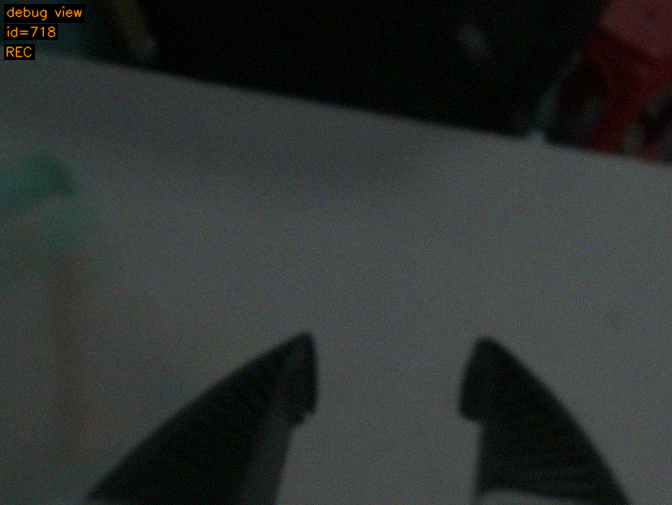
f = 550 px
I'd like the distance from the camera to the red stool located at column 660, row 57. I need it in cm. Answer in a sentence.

I'd say 109.4 cm.

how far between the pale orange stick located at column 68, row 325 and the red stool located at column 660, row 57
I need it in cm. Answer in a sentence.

I get 117.9 cm.

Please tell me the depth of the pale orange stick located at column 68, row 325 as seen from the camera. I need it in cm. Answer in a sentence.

The depth is 35.8 cm.

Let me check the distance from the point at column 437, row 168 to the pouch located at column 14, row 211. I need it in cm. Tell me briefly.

Looks like 32.1 cm.

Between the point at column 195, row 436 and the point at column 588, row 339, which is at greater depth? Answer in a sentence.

The point at column 588, row 339, it's more distant.

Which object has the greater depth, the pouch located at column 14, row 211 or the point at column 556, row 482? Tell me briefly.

The pouch located at column 14, row 211.

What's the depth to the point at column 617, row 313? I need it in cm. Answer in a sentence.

It's roughly 38.2 cm from the lens.

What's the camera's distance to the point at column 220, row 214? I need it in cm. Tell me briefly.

Somewhere near 41.6 cm.

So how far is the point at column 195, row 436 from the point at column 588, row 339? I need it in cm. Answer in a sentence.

I'd say 33.6 cm.

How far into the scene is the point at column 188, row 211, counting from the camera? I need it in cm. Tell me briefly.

Somewhere near 41.7 cm.

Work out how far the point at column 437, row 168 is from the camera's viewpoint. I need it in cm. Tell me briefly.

Close to 45.5 cm.

